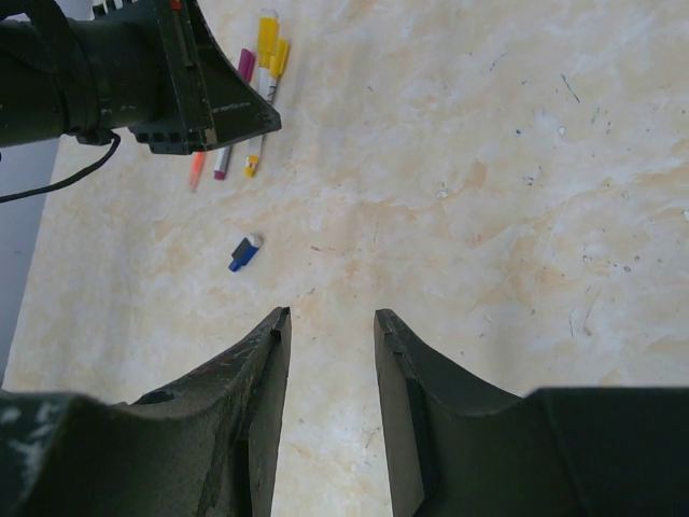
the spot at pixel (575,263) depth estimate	9.6in.
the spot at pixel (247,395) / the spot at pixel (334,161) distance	11.6in.
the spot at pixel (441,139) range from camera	12.1in.
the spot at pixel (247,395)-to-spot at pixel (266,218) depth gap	12.0in.
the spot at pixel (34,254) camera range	25.2in.
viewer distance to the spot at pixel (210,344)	15.6in.
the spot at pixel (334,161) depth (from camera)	14.1in.
